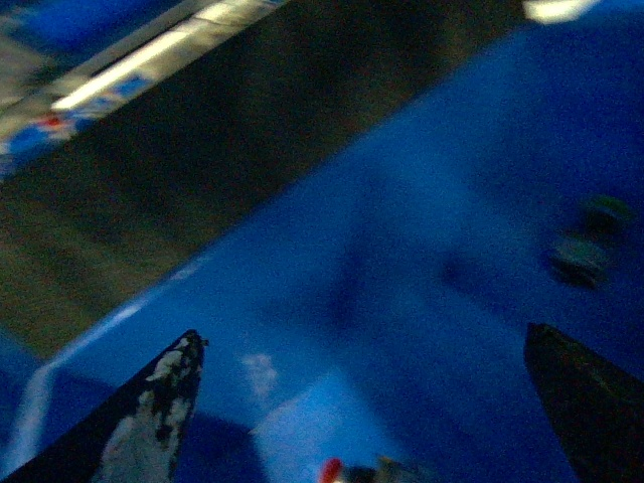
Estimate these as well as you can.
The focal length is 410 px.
which nearer the surface at (287,452) vs the surface at (177,395)	The surface at (177,395).
Euclidean distance the green button near (589,247) to the red button near (332,469)	9.9 inches.
the green button near (589,247) range from camera	12.1 inches.
depth gap the surface at (551,283) vs the red button near (332,469)	2.2 inches.
the surface at (116,291) range from camera	10.3 inches.
Euclidean the surface at (178,353)–the surface at (116,291)	8.2 inches.
